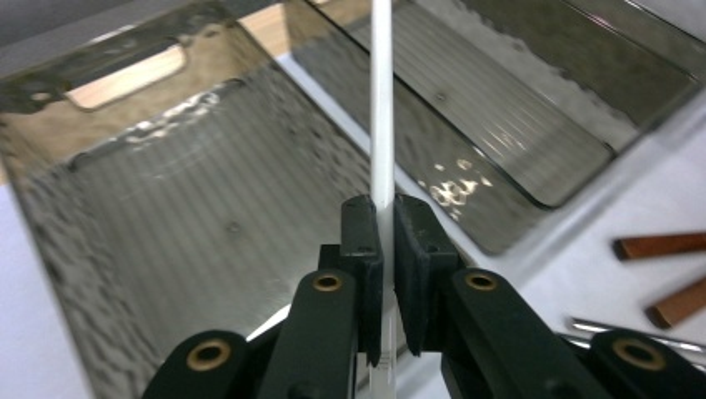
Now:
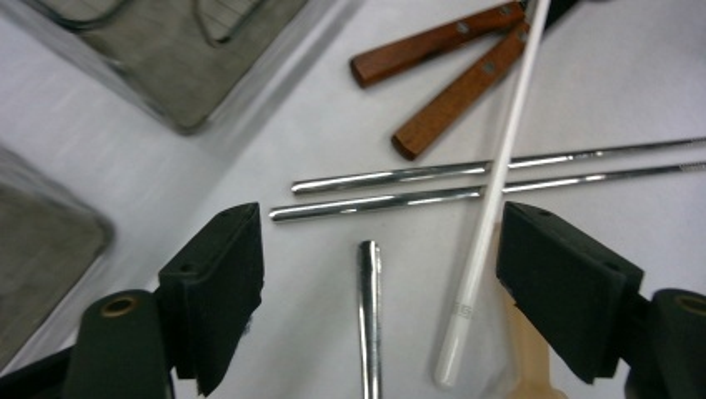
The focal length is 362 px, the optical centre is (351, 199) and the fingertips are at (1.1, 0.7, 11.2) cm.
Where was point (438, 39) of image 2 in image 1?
[688, 242]
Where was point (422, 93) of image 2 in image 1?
[668, 278]
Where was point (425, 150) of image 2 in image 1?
[677, 324]
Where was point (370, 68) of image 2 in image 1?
[636, 251]
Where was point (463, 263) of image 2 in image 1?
out of view
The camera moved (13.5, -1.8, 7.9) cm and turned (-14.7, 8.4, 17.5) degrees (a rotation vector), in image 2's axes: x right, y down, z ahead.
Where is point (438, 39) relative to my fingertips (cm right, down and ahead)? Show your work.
Match in image 1: (688, 242)
Lens distortion: small
Corrected for the turn = (688, 242) rotated by (14.7, -8.4, -17.5) degrees = (595, 62)
Parallax in x = 595 - 438 = 157 px
Pixels from centre = 595 - 351 = 244 px
Depth = (focal length · move right - pixels from centre · move ahead) / parallax = (362 · 13.5 - 244 · 7.9) / 157 = (4887 - 1927.6) / 157 = 2959.4 / 157 = 18.8 cm
Right of the camera = (x - centre x) · depth / focal length = (438 - 351) · 18.8 / 362 = 4.5 cm
Down from the camera = (y - centre y) · depth / focal length = (39 - 199) · 18.8 / 362 = -8.3 cm
Offset = (right, down, depth) - fingertips = (4.5, -8.3, 18.8) - (1.1, 0.7, 11.2) = (3.4, -9.0, 7.6) cm
Is that point where the fingertips would close? no
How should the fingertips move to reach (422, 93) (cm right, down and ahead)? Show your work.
Match in image 1: (668, 278)
Lens distortion: small
Corrected for the turn = (668, 278) rotated by (14.7, -8.4, -17.5) degrees = (582, 100)
Parallax in x = 582 - 422 = 160 px
Pixels from centre = 582 - 351 = 231 px
Depth = (focal length · move right - pixels from centre · move ahead) / parallax = (362 · 13.5 - 231 · 7.9) / 160 = (4887 - 1824.9) / 160 = 3062.1 / 160 = 19.1 cm
Right of the camera = (x - centre x) · depth / focal length = (422 - 351) · 19.1 / 362 = 3.7 cm
Down from the camera = (y - centre y) · depth / focal length = (93 - 199) · 19.1 / 362 = -5.6 cm
Offset = (right, down, depth) - fingertips = (3.7, -5.6, 19.1) - (1.1, 0.7, 11.2) = (2.6, -6.3, 7.9) cm
Is that point where the fingertips would close? no
